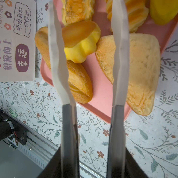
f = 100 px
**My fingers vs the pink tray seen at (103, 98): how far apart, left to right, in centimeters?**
right 2.8 centimeters

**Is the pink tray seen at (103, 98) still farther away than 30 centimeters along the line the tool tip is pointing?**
no

